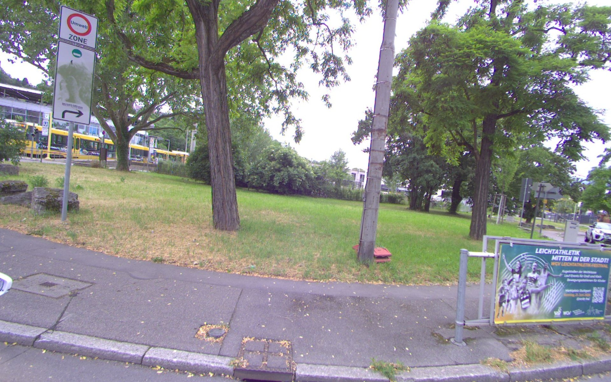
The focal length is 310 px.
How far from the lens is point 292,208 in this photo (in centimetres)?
1317

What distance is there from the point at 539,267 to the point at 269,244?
442 centimetres

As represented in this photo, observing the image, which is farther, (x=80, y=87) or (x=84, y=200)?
(x=84, y=200)

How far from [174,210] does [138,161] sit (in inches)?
1830

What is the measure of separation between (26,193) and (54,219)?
2.54m

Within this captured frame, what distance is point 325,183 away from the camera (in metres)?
29.0

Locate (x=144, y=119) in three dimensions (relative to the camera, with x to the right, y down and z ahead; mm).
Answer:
(-13270, -6287, 25653)

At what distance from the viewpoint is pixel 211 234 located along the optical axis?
6.67m

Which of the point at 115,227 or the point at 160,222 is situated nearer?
the point at 115,227

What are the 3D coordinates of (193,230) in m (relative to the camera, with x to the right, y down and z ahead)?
(-2.46, 0.66, 6.82)

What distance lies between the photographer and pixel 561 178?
36.4 m

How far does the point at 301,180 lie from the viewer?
77.6 ft

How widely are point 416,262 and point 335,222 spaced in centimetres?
497

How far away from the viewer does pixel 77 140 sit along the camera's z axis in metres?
38.4

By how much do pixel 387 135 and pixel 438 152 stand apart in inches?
387

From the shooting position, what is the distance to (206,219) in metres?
8.38

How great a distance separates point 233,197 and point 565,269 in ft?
19.3

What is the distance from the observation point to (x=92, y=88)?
20.3 ft

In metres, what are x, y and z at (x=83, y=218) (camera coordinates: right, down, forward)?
(-4.58, 0.37, 6.43)

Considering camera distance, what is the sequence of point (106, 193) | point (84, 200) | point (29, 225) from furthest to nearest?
point (106, 193), point (84, 200), point (29, 225)

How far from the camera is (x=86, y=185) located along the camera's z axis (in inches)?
481

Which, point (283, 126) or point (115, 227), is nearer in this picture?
point (115, 227)

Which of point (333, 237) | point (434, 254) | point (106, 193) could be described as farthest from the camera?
point (106, 193)
